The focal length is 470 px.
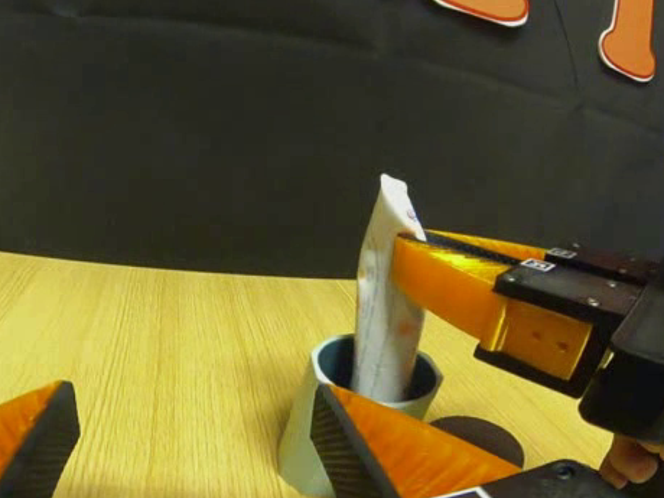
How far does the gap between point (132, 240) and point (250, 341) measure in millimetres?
219

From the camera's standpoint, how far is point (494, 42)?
1.706ft

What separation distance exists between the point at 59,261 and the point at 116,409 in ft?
0.986

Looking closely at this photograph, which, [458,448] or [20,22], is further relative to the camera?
[20,22]

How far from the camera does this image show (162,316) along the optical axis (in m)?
0.467

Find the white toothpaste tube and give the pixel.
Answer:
(386, 292)

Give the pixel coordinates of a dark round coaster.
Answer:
[479, 436]

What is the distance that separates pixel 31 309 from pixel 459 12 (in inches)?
24.95

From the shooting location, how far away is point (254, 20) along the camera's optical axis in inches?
17.07

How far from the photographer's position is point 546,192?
67.3 centimetres

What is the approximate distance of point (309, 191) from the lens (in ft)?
1.822

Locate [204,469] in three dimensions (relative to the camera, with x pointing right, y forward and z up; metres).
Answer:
(-0.077, 0.287, -0.181)

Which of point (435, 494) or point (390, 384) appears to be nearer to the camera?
point (435, 494)

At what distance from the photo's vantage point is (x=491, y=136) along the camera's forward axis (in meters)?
0.590

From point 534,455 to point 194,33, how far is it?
0.612m

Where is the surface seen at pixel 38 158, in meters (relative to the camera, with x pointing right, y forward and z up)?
(-0.340, 0.450, 0.118)

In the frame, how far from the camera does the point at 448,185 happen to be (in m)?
0.609

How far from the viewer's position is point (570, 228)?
73.0 cm

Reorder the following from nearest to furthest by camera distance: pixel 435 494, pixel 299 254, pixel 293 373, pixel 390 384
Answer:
pixel 435 494 → pixel 390 384 → pixel 293 373 → pixel 299 254

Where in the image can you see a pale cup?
(300, 429)
